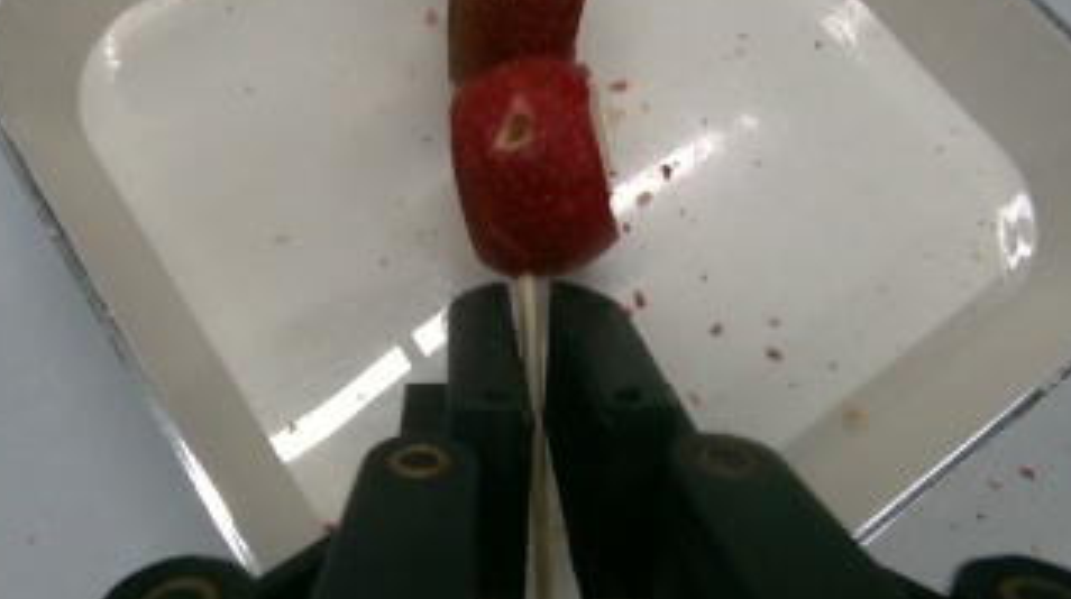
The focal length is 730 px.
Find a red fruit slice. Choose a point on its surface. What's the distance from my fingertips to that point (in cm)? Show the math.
Where the fingertips would meet: at (514, 351), depth: about 11.4 cm
Red fruit slice: at (527, 153), depth: about 8.3 cm
Ahead = object depth - fingertip depth = 8.3 - 11.4 = -3.1 cm
Right of the fingertips: about -0.1 cm
Down from the fingertips: about -2.4 cm
Straight-line distance = sqrt(ahead^2 + right^2 + down^2) = sqrt((-3.1)^2 + (-0.1)^2 + (-2.4)^2) = 3.9 cm
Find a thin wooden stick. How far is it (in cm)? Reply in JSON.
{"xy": [527, 284], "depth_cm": 9.3}
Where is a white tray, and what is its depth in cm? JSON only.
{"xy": [884, 153], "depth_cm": 12.9}
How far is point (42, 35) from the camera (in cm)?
12.3
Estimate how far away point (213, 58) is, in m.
0.13
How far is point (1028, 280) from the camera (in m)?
0.12
